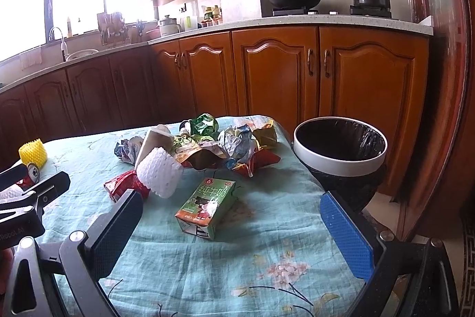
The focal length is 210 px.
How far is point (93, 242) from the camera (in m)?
0.062
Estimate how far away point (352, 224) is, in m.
0.072
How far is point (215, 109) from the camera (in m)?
1.298
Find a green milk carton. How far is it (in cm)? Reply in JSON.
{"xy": [207, 205], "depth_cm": 25.1}
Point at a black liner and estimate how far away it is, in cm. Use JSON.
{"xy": [341, 150], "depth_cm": 47.0}
